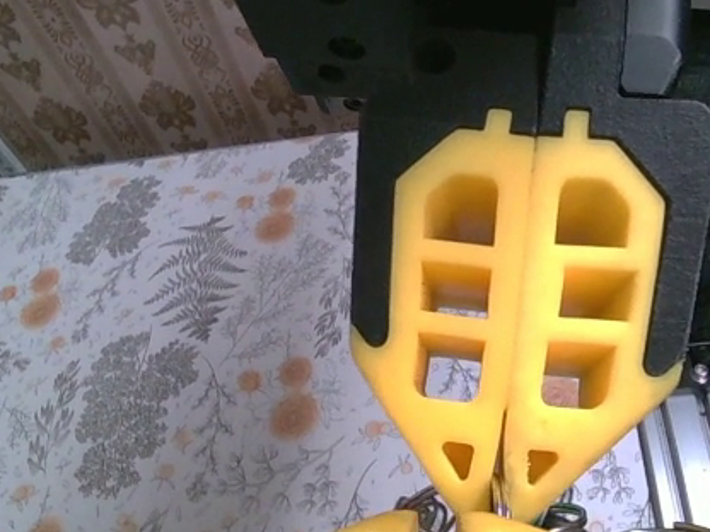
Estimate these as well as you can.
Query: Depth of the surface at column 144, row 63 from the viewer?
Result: About 78.6cm.
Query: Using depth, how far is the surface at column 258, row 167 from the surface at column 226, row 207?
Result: About 6.2cm.
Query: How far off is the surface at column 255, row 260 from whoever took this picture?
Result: About 64.8cm.
